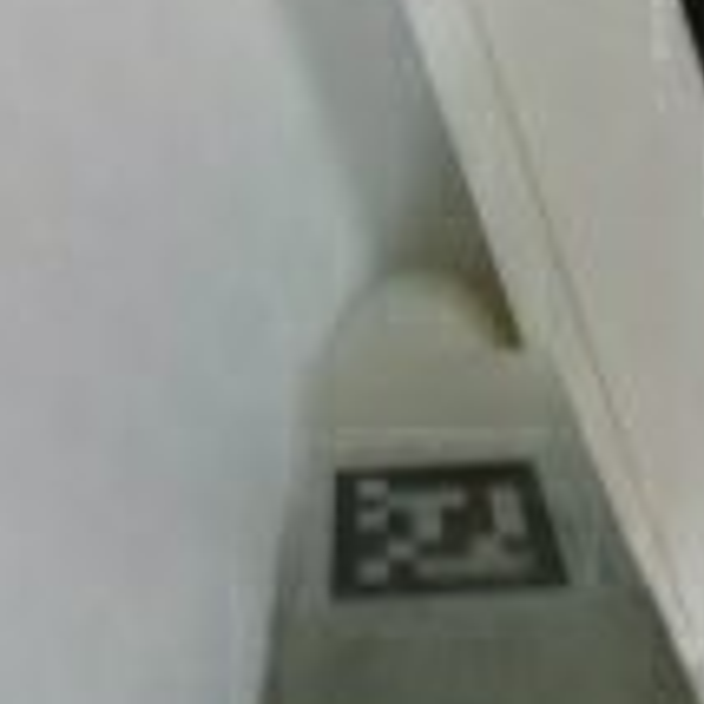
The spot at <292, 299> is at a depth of 15 centimeters.
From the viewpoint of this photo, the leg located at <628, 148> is 12 centimeters away.
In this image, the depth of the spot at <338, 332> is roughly 15 centimeters.
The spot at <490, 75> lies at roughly 12 centimeters from the camera.
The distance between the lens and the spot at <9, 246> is 15 centimeters.
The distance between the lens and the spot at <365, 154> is 15 centimeters.
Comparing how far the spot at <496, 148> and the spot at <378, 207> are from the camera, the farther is the spot at <378, 207>.
